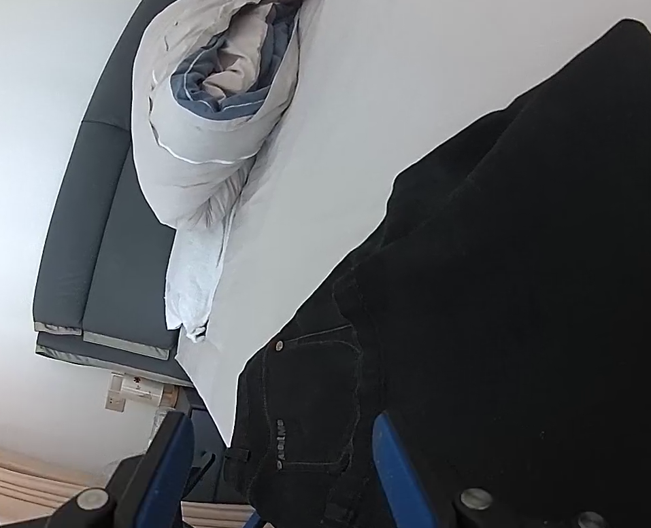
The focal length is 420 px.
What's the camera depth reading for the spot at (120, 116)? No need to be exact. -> around 177 cm
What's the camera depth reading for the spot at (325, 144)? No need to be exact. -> around 60 cm
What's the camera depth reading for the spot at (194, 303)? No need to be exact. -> around 125 cm
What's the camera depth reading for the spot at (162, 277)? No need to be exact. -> around 172 cm
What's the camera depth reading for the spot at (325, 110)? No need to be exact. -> around 64 cm
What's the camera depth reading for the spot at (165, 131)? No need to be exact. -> around 87 cm
